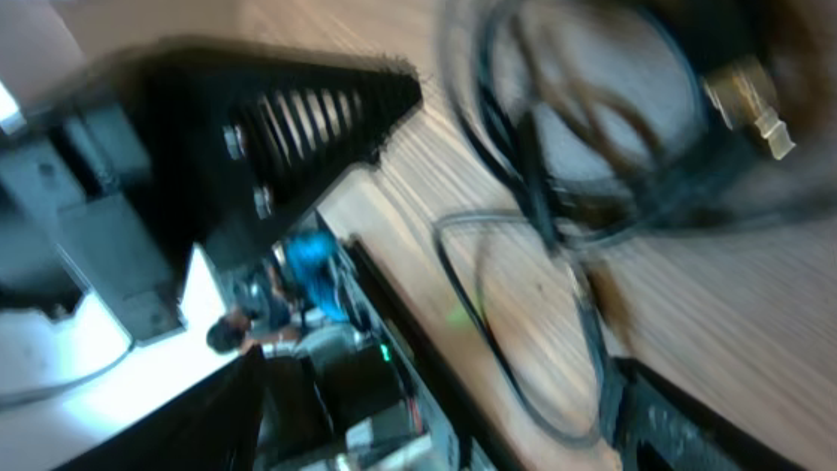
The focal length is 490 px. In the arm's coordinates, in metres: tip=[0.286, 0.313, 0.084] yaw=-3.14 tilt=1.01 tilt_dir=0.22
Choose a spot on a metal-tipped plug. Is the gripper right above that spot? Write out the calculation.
Metal-tipped plug: at (739, 87)
Going straight down, the gripper lands at: (726, 220)
Offset right in the picture ≈ -0.009 m (measured in the arm's xy plane; from this camera angle, the point appears right of the landing spot)
Offset up in the picture ≈ 0.037 m
Picture right, in the arm's axes = (cos(yaw), sin(yaw)) = (cos(-3.14), sin(-3.14)) = (-1.000, -0.002)
Picture up, in the arm's axes = (-sin(yaw), cos(yaw)) = (0.002, -1.000)
Move = offset right × picture right + offset up × picture up = -0.009 × (-1.000, -0.002) + 0.037 × (0.002, -1.000) = (0.009, -0.037) m
Goal = tip + move = (0.286, 0.313) + (0.009, -0.037) = (0.295, 0.276) m
Distance to move = √(0.009² + (-0.037)²) = 0.038 m
Lined up (within 0.02 m)? 0.038 ≥ 0.02, so no
